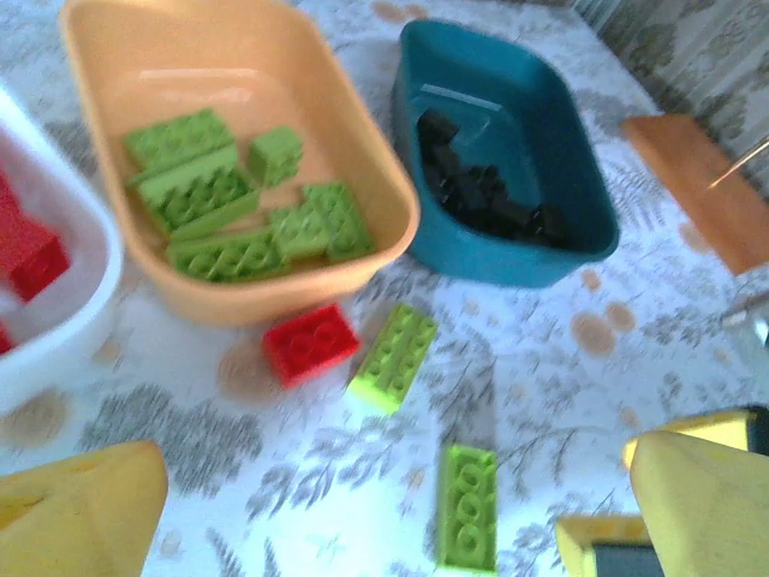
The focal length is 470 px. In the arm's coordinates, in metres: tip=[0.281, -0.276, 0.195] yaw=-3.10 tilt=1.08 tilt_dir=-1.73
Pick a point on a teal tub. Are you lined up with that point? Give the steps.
Teal tub: at (517, 259)
Going straight down, the gripper lands at: (277, 547)
Gap right in the image: about 0.129 m
Gap up in the image: about 0.166 m
Image right, in the arm's axes = (cos(yaw), sin(yaw)) = (cos(-3.10), sin(-3.10)) = (-0.999, -0.042)
Image up, in the arm's axes = (-sin(yaw), cos(yaw)) = (0.042, -0.999)
Move = gap right * image right + gap up * image up = 0.129 * (-0.999, -0.042) + 0.166 * (0.042, -0.999) = (-0.122, -0.171) m
Target = tip + move = (0.281, -0.276) + (-0.122, -0.171) = (0.159, -0.447) m
Distance to move = sqrt((-0.122)^2 + (-0.171)^2) = 0.210 m
Lined up (within 0.02 m)? 0.210 >= 0.02, so no
